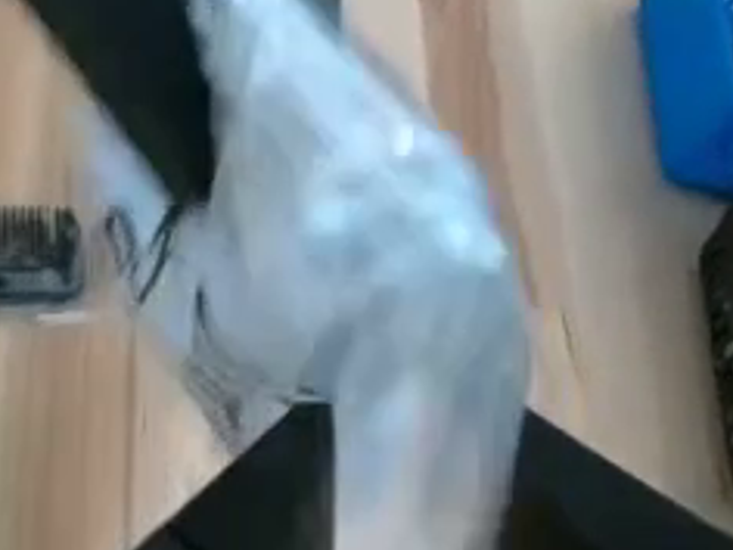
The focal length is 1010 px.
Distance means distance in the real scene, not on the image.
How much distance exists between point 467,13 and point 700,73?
8.5cm

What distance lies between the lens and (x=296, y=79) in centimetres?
9.6

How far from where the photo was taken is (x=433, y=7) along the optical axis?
1.213 feet

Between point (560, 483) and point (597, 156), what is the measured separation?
0.969 feet

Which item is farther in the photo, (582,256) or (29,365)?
(582,256)

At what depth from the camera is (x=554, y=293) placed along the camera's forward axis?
1.081ft

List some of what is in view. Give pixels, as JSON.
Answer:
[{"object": "clear sachet", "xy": [315, 299]}]

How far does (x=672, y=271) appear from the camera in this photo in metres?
0.35

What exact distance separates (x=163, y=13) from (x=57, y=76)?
21.4cm

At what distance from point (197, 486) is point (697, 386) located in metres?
0.17

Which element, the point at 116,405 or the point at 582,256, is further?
the point at 582,256

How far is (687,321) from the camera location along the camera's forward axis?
34.4 centimetres

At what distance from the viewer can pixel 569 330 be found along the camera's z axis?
12.79 inches

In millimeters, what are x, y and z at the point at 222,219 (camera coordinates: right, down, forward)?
(-15, -6, 103)

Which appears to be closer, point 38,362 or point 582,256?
point 38,362

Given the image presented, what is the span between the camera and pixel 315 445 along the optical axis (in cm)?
9.2

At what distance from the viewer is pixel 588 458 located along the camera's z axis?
89 mm

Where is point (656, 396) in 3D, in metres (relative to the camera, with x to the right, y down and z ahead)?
(0.091, 0.038, 0.324)
